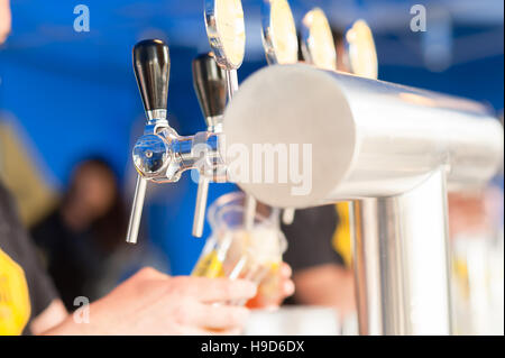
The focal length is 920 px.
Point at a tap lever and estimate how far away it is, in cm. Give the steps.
Pixel: (153, 75)
Edge pixels: (149, 39), (156, 118)
Size in the image = sqrt((156 - 149)**2 + (118 - 39)**2) = 79 px
Real size ~ 8.2 cm
Depth = focal length * real size / size in the image = 920 * 8.2 / 79 = 95.5 cm
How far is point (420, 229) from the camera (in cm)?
92.1
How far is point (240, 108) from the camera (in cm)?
79.2
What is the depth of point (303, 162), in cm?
77.1
